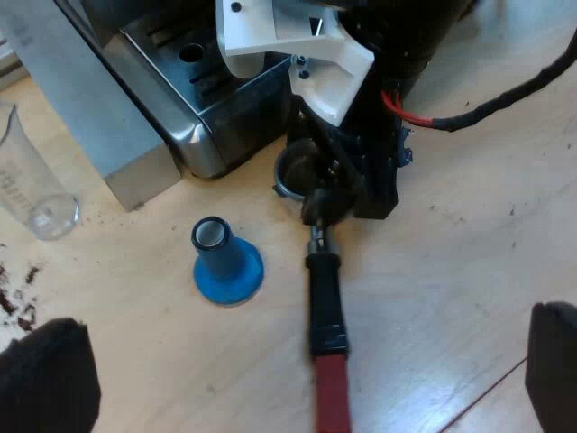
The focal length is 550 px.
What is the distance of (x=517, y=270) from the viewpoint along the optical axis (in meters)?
0.389

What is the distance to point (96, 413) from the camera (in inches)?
4.74

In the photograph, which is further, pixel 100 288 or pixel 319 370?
pixel 100 288

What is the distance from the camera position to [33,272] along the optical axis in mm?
413

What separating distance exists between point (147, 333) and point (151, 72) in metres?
0.196

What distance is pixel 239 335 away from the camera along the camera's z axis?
14.97 inches

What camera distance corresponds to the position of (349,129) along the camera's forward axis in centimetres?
32.0

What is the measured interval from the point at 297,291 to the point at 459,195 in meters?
0.145

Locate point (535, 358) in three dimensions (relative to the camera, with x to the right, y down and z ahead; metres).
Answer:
(0.051, 0.027, 0.117)

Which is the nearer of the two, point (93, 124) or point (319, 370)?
point (319, 370)

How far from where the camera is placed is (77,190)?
0.443 m

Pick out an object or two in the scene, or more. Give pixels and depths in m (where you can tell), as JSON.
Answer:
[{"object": "metal holder", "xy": [293, 172], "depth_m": 0.401}, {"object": "espresso machine", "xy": [180, 98], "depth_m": 0.406}, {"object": "measuring glass", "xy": [32, 189]}, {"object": "blue tamper", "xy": [224, 266], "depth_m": 0.357}, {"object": "wooden tabletop", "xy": [451, 226], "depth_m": 0.407}]

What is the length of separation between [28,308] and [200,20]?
0.258 m

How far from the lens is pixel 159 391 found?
0.367 metres

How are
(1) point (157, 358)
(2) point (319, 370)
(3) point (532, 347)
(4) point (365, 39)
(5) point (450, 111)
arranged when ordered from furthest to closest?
(5) point (450, 111) → (1) point (157, 358) → (2) point (319, 370) → (4) point (365, 39) → (3) point (532, 347)

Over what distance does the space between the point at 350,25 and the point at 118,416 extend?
0.919 feet

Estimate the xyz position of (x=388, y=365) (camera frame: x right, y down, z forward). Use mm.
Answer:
(61, 90, 364)

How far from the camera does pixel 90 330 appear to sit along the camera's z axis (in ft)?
1.278
